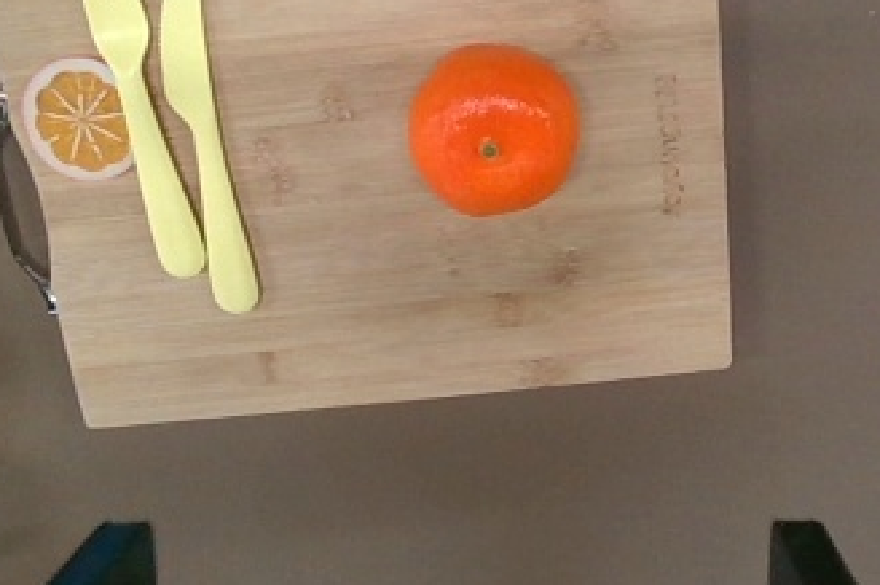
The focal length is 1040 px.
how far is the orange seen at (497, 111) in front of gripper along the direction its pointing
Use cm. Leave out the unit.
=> 26.8
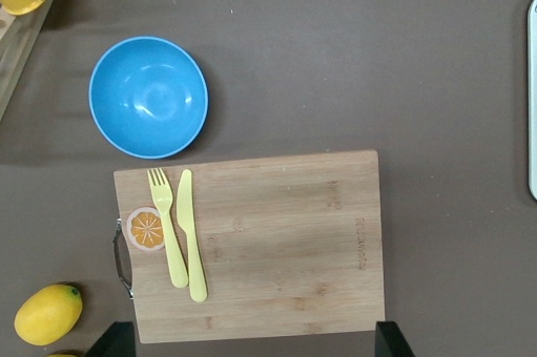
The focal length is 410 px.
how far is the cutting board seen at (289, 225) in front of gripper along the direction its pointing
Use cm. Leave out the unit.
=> 34.7
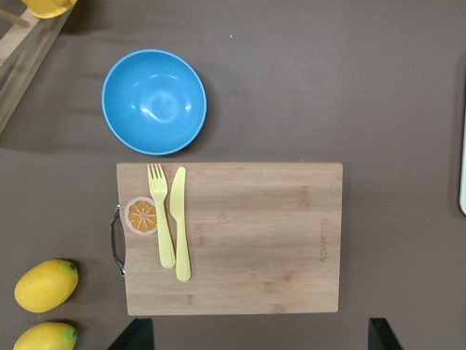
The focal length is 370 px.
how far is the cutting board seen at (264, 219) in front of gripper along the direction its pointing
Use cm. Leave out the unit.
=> 38.2
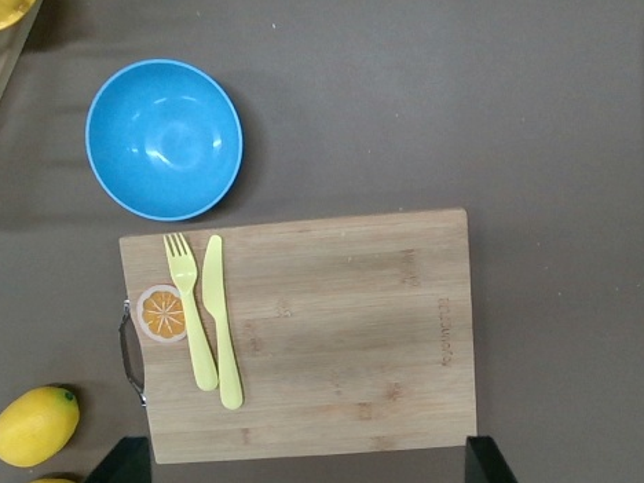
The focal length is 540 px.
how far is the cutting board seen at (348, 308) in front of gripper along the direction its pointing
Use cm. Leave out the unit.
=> 34.5
